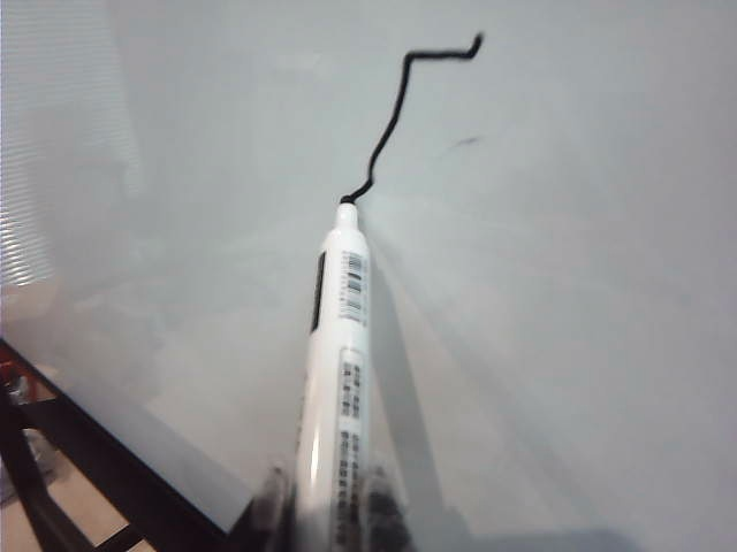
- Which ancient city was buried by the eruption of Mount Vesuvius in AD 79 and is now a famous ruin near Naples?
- The city was Pompeii.
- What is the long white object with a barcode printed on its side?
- A marker pen
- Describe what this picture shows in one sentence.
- A gripper holds a white marker with its black tip against a pale, smooth board, at the end of a crooked black line.
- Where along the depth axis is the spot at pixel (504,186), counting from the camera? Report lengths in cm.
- 14.1 centimetres.
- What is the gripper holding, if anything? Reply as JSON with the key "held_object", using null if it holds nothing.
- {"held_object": "white marker"}
